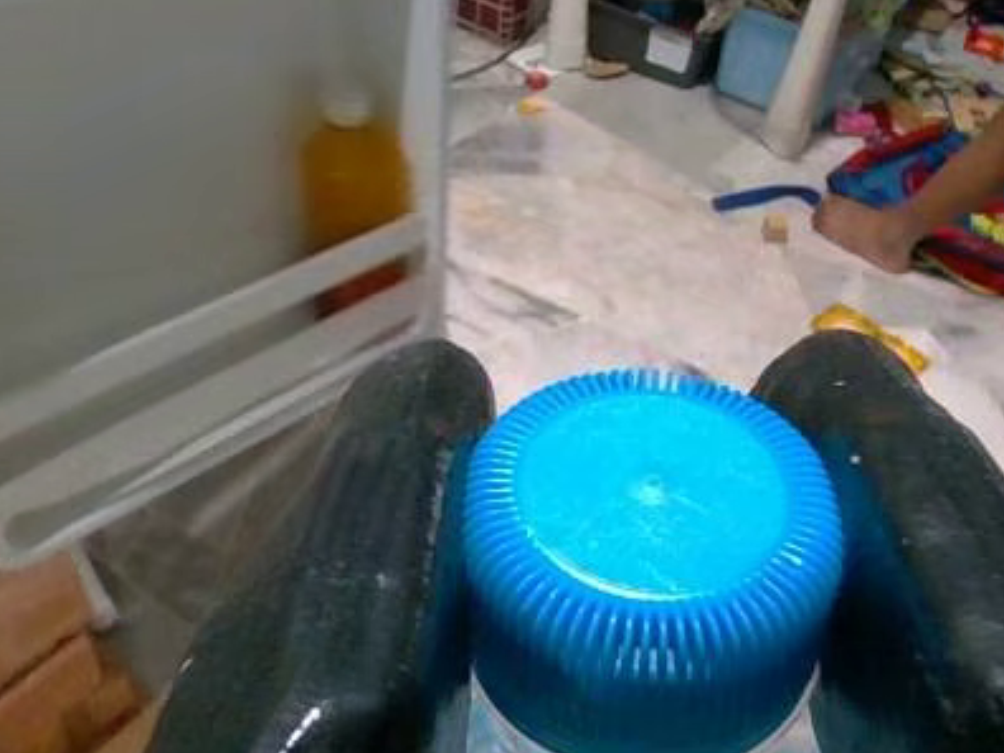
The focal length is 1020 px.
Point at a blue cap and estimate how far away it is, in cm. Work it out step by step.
Location: (655, 548)
Endpoints: (470, 572), (840, 572)
Size in the image = 840 - 470 = 370 px
Actual size: about 2.6 cm
Depth = focal length * actual size / size in the image = 1020 * 2.6 / 370 = 7.2 cm
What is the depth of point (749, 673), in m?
0.07
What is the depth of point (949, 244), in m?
1.41
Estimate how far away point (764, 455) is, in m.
0.08
